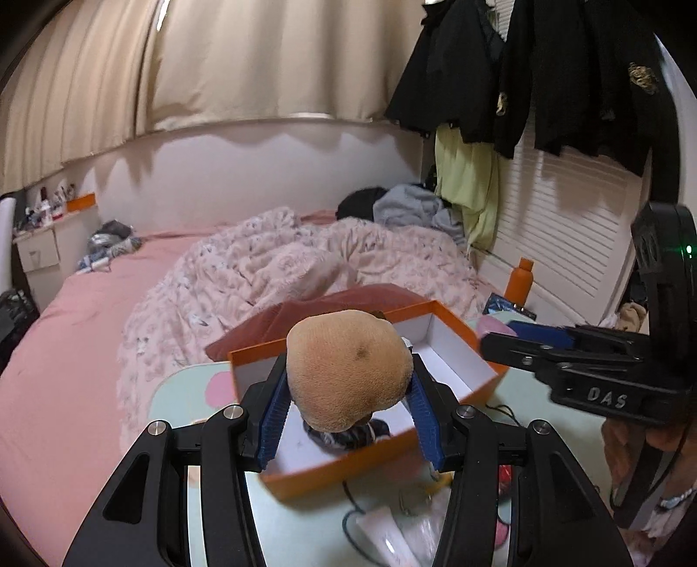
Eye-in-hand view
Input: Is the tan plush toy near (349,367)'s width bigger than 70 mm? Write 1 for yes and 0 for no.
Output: 0
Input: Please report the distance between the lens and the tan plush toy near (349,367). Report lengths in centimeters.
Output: 9.5 cm
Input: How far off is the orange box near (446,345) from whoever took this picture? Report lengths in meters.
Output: 0.309 m
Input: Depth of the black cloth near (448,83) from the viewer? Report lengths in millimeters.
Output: 702 mm
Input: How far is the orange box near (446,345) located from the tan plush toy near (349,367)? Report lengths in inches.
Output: 9.8 in
